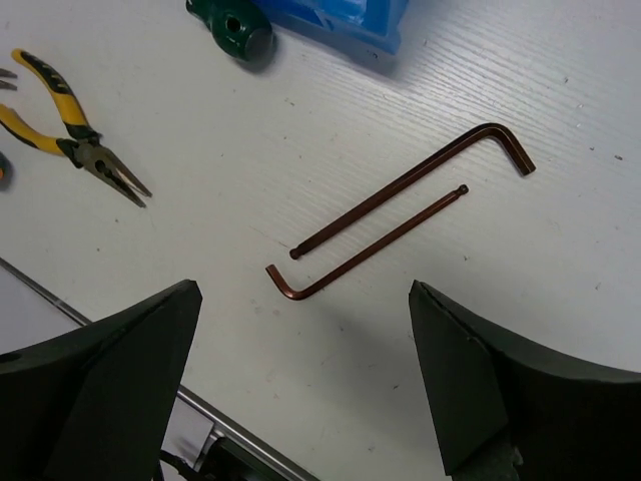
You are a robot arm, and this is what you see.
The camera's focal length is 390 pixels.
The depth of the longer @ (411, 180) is 9.7 in.
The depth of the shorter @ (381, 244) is 10.3 in.
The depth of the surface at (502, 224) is 9.4 in.
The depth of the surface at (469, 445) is 3.7 in.
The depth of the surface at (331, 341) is 11.3 in.
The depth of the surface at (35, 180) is 13.6 in.
